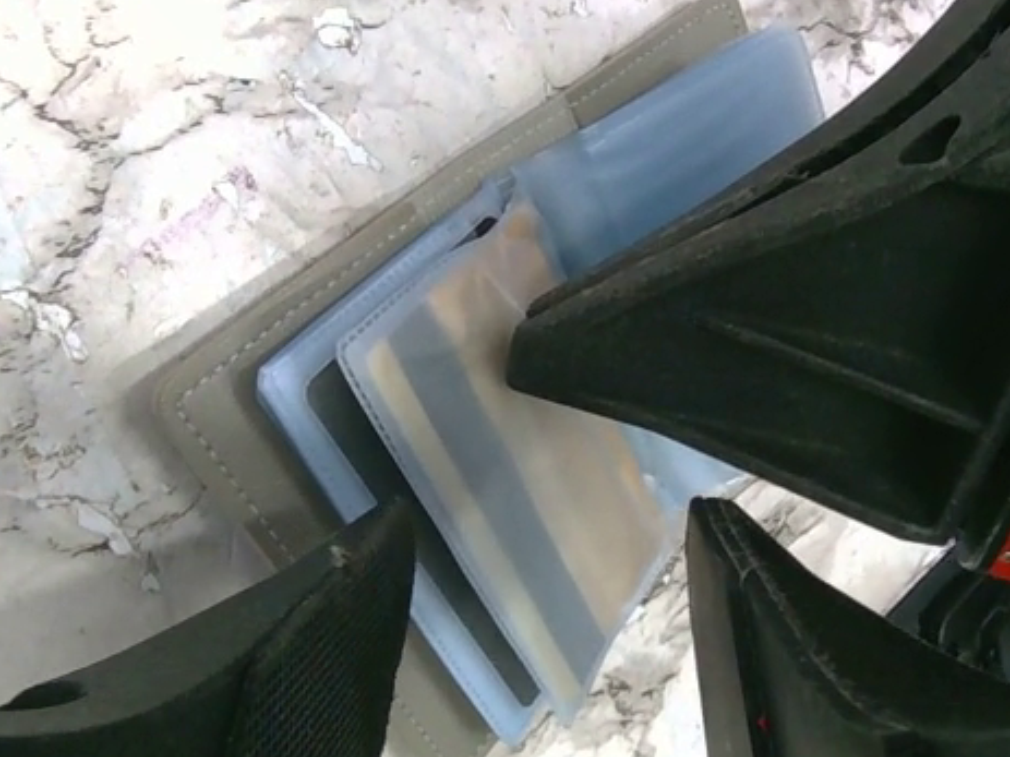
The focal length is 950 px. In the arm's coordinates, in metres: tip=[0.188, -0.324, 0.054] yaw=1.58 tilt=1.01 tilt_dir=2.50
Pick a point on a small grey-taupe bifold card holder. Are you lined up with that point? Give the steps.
Small grey-taupe bifold card holder: at (236, 448)
Going straight down, the gripper lands at: (437, 486)
Error right in the picture ≈ -0.030 m
Error up in the picture ≈ 0.009 m
Picture right, in the arm's axes = (cos(yaw), sin(yaw)) = (cos(1.58), sin(1.58)) = (-0.009, 1.000)
Picture up, in the arm's axes = (-sin(yaw), cos(yaw)) = (-1.000, -0.009)
Move = error right × picture right + error up × picture up = -0.030 × (-0.009, 1.000) + 0.009 × (-1.000, -0.009) = (-0.009, -0.030) m
Target = tip + move = (0.188, -0.324) + (-0.009, -0.030) = (0.179, -0.354) m
Distance to move = √((-0.009)² + (-0.030)²) = 0.031 m
Lined up (within 0.02 m)? 0.031 ≥ 0.02, so no
